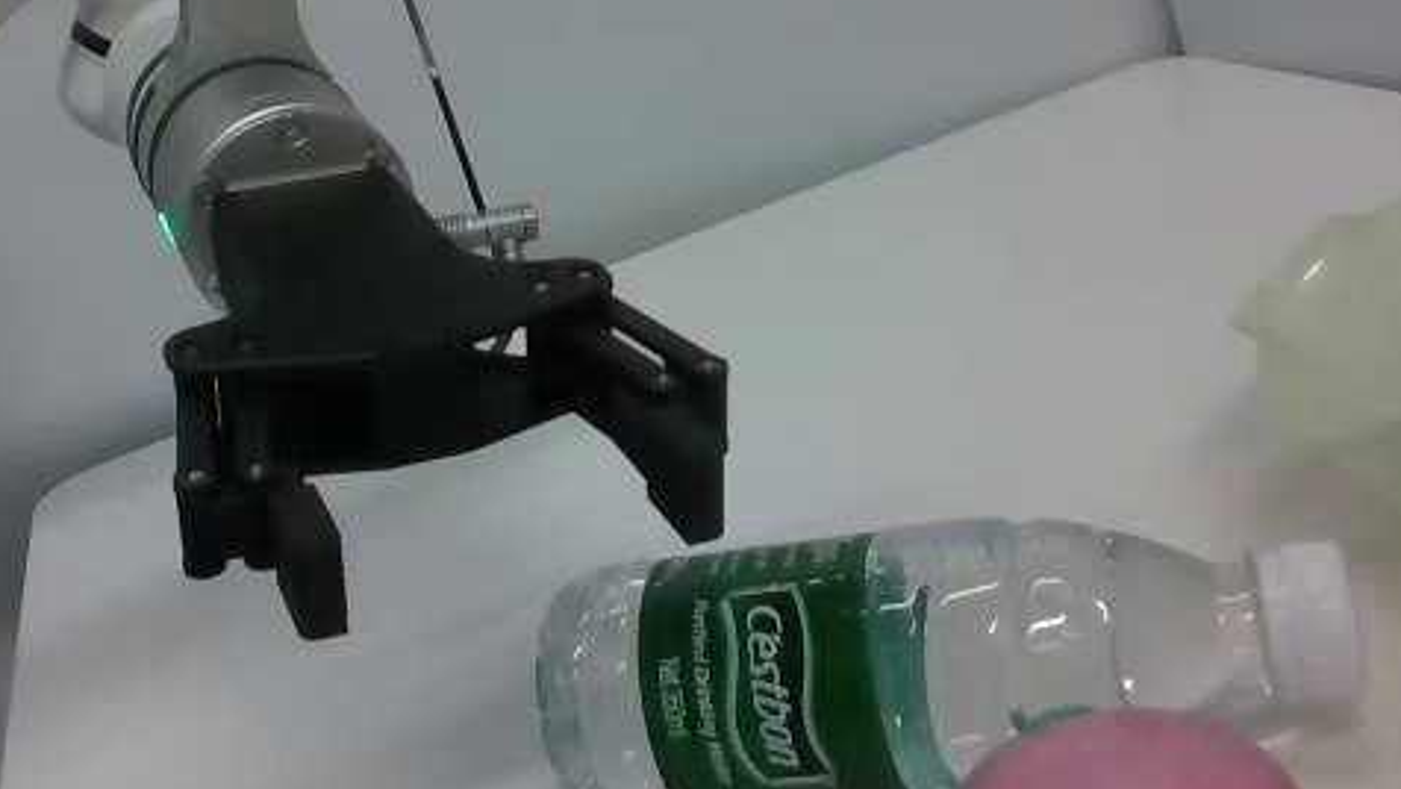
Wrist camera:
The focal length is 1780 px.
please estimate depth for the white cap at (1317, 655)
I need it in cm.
37.3 cm
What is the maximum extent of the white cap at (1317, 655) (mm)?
37 mm
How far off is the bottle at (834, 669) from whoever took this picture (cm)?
38.7 cm
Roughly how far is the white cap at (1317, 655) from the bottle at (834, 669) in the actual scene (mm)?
98 mm
